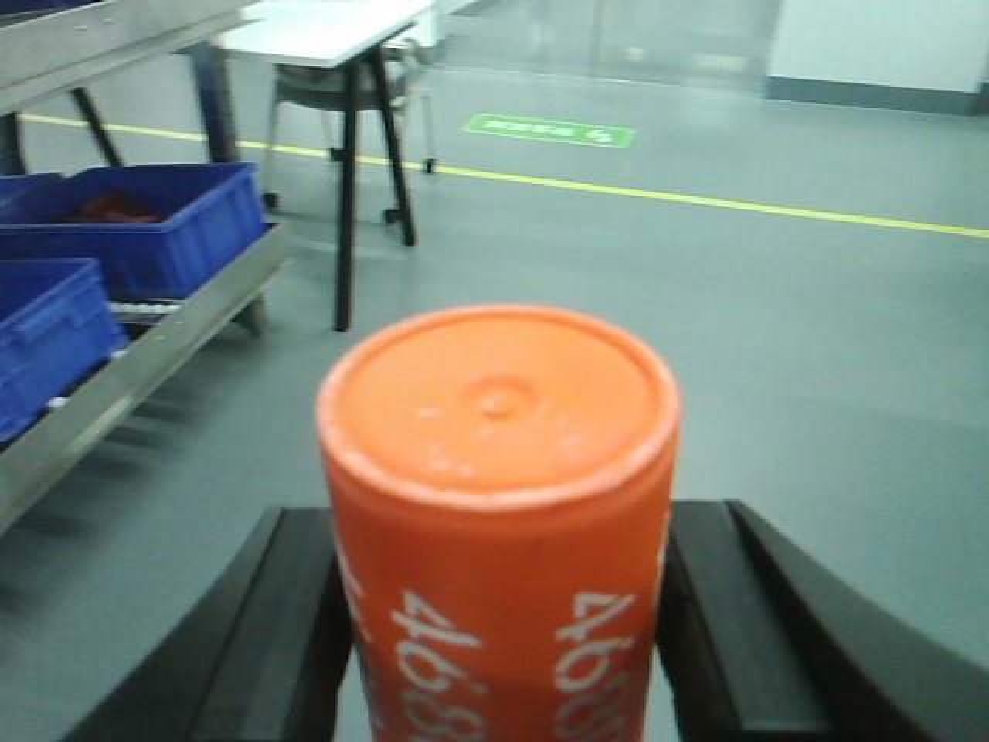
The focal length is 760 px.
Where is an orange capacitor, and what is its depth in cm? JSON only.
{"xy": [498, 512], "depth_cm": 7.7}
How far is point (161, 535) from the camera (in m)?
1.50
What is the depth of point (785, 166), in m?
3.20
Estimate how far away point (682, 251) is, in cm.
253.3
